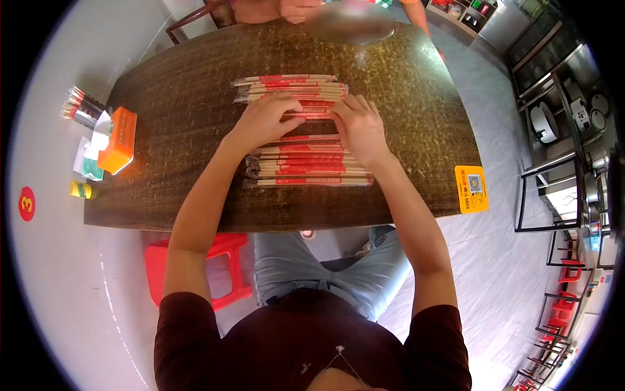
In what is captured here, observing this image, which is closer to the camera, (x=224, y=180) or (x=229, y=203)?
(x=224, y=180)

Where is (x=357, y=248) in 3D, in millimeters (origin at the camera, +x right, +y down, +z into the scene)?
(211, 285, 1016)

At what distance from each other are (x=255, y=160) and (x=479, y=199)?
459 mm

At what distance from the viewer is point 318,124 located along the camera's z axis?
346 mm

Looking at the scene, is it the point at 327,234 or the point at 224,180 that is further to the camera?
the point at 327,234

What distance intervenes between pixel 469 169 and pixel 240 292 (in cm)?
99.6

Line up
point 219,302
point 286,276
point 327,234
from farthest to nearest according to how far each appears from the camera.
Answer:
point 327,234
point 219,302
point 286,276

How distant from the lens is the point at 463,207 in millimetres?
326

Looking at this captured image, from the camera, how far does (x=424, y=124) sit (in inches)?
13.98

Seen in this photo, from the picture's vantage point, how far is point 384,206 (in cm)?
32.8

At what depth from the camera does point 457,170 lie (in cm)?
34.0

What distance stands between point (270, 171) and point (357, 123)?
16.1 centimetres

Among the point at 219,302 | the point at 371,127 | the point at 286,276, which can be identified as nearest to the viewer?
the point at 371,127

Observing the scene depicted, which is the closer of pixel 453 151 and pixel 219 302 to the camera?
pixel 453 151

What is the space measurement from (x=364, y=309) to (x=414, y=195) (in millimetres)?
362

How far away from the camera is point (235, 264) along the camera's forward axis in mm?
857

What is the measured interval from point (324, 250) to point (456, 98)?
845 mm

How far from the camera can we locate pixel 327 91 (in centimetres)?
35.3

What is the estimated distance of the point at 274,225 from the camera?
32.1 centimetres

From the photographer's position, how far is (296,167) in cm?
32.9

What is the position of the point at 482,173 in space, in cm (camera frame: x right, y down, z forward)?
(37.3, -4.6, 33.9)

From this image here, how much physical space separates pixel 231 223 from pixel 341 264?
37.1cm

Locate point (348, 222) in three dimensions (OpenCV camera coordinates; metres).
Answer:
(0.051, 0.047, 0.325)
